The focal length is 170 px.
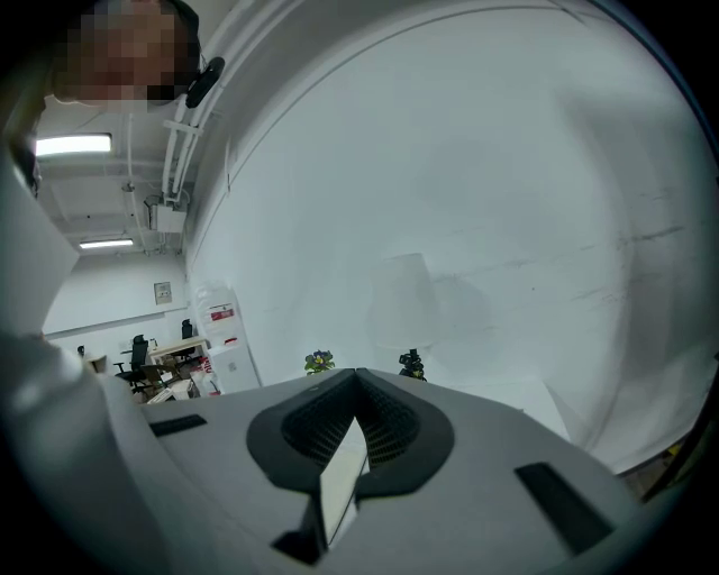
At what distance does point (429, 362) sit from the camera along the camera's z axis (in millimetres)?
443

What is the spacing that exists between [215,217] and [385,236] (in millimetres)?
2017

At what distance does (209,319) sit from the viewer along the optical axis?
1.031m

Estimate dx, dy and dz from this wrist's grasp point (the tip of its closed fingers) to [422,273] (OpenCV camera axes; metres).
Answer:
(0.130, -0.076, 0.208)

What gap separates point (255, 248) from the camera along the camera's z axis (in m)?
0.917

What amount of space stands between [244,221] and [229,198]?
50.3cm

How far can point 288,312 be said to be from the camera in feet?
2.553

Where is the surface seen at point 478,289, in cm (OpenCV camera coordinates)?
(29.0, 0.9, 36.5)

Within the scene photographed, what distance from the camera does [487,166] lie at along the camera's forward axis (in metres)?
0.313

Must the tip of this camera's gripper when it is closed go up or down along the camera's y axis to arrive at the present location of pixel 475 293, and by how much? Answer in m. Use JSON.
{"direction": "up", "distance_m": 0.033}

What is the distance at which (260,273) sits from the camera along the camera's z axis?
90.8cm

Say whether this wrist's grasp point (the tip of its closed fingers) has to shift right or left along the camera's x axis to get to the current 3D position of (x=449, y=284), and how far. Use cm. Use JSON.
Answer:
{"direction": "right", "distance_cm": 23.8}

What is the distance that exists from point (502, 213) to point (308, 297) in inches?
27.50

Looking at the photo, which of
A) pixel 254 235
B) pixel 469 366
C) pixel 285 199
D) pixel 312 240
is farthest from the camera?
pixel 254 235

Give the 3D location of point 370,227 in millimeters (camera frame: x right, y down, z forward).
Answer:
(34, -180, 508)

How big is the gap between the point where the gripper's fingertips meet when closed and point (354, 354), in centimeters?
51.6

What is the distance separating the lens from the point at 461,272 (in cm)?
38.5

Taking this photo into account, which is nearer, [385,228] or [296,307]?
[385,228]

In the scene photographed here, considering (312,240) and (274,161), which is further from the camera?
(274,161)

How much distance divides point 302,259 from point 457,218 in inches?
22.72

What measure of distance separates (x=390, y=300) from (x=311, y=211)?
1.693 feet

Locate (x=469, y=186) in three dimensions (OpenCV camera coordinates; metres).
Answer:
(0.275, -0.247, 0.347)

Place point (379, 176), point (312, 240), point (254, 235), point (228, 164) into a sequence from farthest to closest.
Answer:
point (228, 164) > point (254, 235) > point (312, 240) > point (379, 176)

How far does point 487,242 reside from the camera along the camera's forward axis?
0.343 metres

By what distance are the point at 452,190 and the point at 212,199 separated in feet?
8.083

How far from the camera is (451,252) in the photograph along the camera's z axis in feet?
1.289

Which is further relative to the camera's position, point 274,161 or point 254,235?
point 254,235
